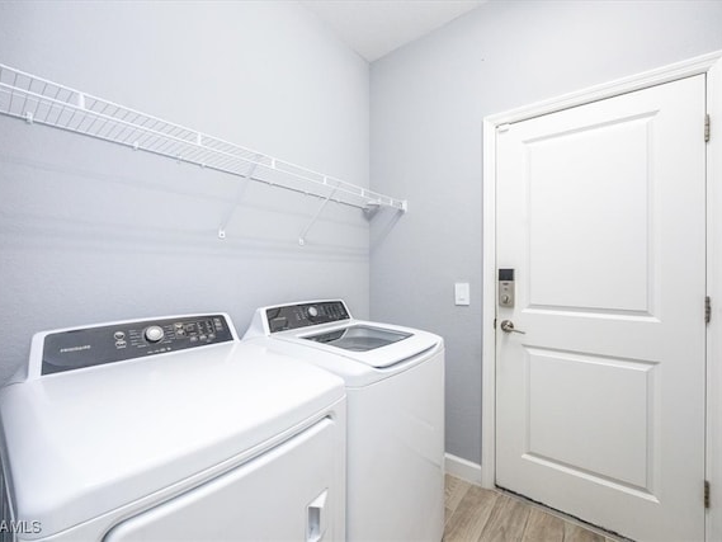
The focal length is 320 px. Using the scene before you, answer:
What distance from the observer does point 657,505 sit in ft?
5.00

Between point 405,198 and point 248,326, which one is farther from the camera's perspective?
point 405,198

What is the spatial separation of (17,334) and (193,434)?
0.85m

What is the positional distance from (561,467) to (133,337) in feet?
7.21

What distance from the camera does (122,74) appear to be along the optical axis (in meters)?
1.21

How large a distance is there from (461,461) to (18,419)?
7.13ft

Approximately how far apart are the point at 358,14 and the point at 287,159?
109 cm

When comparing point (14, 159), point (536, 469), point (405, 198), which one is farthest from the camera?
point (405, 198)

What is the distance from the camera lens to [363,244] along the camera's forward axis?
2459 mm

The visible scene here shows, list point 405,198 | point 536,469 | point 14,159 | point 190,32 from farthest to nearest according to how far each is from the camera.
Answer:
point 405,198
point 536,469
point 190,32
point 14,159

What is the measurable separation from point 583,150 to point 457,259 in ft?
2.90

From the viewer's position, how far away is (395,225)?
7.77ft

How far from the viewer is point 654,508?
1.53 metres

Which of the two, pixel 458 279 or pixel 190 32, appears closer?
pixel 190 32

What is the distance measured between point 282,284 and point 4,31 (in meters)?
1.35

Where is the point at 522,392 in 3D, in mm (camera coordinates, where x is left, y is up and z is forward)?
(-948, -718, 1877)

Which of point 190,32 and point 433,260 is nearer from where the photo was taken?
point 190,32

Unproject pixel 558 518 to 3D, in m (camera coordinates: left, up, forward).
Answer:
(-1.08, -1.35, 1.74)

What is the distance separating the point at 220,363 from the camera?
106 cm

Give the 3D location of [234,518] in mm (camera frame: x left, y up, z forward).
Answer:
(262, -510, 652)

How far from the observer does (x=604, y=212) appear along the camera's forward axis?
165 cm

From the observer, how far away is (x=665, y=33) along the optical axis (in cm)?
148

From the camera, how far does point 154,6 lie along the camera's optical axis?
1289 mm
